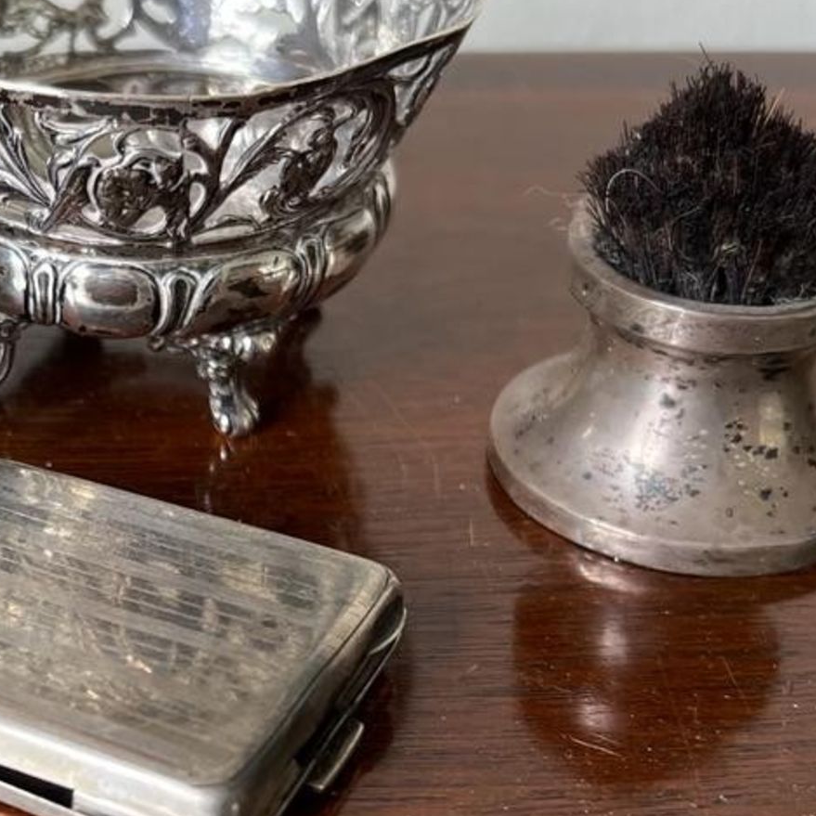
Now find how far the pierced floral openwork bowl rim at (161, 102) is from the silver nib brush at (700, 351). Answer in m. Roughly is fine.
Roughly 0.06 m
